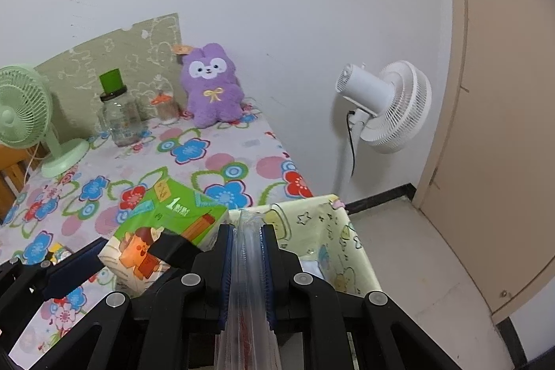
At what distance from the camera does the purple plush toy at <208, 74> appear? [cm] Measured from the camera, the purple plush toy at <208, 74> is 53.4cm away.
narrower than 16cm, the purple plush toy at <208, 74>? yes
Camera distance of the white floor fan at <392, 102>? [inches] Relative to the camera, the white floor fan at <392, 102> sits at a depth of 21.5in.
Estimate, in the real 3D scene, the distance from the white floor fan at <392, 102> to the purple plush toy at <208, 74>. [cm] The segment joining the white floor fan at <392, 102> and the purple plush toy at <208, 74> has a length of 48.4cm.
